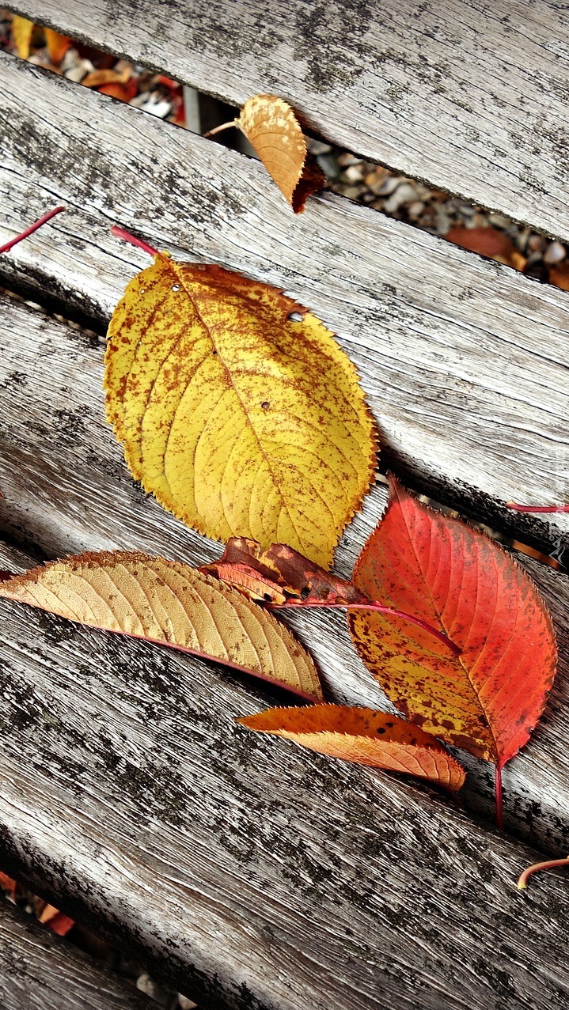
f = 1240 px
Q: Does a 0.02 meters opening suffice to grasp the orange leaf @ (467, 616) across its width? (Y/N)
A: N.
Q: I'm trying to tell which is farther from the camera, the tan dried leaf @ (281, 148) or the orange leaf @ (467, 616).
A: tan dried leaf
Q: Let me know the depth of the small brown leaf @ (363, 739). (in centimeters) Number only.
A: 33.2
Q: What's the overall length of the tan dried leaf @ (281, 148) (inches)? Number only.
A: 1.5
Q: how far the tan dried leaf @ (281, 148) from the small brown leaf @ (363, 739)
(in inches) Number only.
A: 7.6
